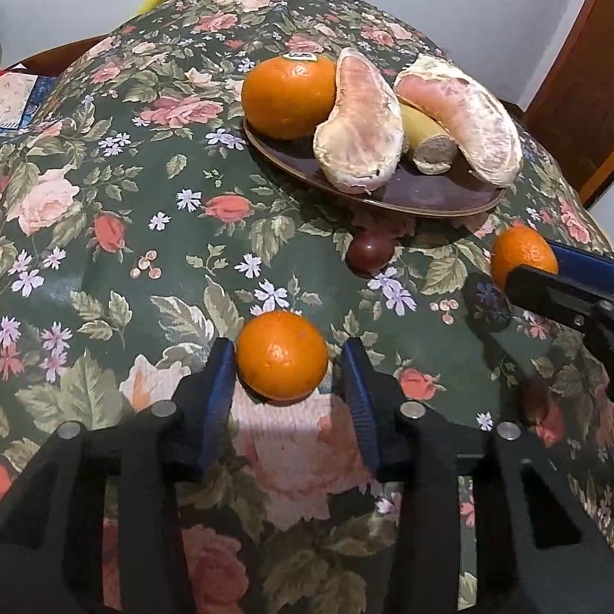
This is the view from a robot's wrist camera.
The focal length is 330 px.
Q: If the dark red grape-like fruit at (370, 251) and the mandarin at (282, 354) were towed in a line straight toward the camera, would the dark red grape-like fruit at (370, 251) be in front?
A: No.
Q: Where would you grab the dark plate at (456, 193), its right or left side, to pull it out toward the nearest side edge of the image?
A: Right.
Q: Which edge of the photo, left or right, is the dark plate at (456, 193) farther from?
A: Left.
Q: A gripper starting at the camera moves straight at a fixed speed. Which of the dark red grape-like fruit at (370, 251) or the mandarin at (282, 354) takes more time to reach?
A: The dark red grape-like fruit.
